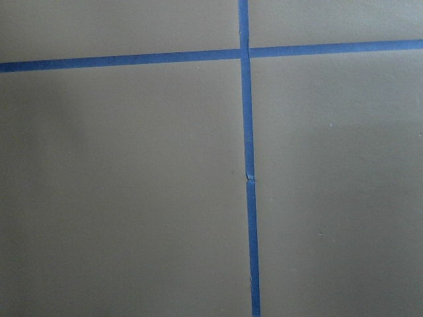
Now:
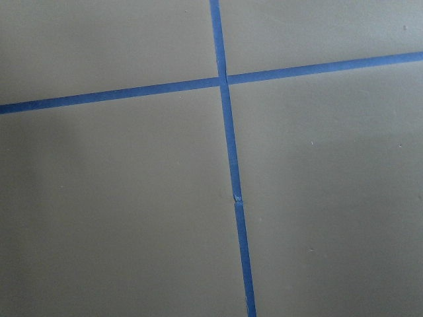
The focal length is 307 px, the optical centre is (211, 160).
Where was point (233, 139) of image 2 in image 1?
[250, 116]
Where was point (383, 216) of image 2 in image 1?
[395, 205]
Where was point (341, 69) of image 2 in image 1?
[367, 50]
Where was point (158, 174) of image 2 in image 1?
[170, 146]
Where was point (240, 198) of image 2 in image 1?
[252, 176]
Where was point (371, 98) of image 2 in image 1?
[396, 82]
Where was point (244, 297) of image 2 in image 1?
[249, 276]
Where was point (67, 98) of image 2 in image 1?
[79, 59]
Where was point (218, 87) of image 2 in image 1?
[239, 60]
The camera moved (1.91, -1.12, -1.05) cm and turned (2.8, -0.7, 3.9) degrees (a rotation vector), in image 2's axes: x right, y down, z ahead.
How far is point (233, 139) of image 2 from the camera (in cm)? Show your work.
Match in image 1: (250, 116)
Lens distortion: small
Without the rotation = (250, 116) rotated by (-2.8, 0.7, -3.9) degrees = (251, 128)
Disparity in x = 251 - 233 = 18 px
Pixels from centre = 251 - 211 = 40 px
Depth = (focal length · move right - pixels from centre · move ahead) / disparity = (307 · 1.91 - 40 · (-1.05)) / 18 = (586.37 - (-42)) / 18 = 628.37 / 18 = 34.9 cm
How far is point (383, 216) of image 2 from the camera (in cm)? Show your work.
Match in image 1: (395, 205)
Lens distortion: small
Without the rotation = (395, 205) rotated by (-2.8, 0.7, -3.9) degrees = (405, 208)
Disparity in x = 405 - 383 = 22 px
Pixels from centre = 405 - 211 = 194 px
Depth = (focal length · move right - pixels from centre · move ahead) / disparity = (307 · 1.91 - 194 · (-1.05)) / 22 = (586.37 - (-203.7)) / 22 = 790.07 / 22 = 35.9 cm
